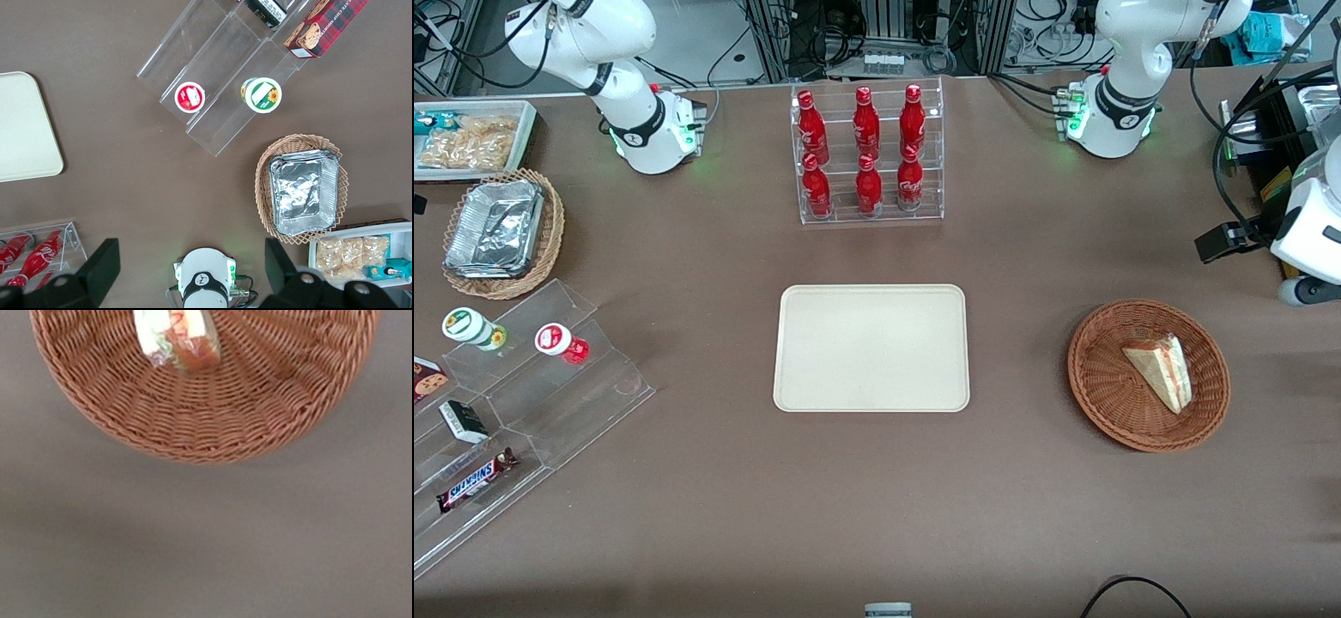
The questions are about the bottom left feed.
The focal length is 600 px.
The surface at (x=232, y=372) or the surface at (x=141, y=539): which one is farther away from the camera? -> The surface at (x=141, y=539)
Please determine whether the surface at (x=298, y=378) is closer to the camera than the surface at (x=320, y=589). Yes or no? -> Yes
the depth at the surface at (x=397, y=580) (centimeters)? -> 62.5cm
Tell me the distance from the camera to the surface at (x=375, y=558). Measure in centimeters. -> 61.9cm
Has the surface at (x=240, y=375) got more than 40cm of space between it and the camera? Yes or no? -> Yes
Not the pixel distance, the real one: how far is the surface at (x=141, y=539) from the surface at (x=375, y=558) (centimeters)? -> 24.2cm
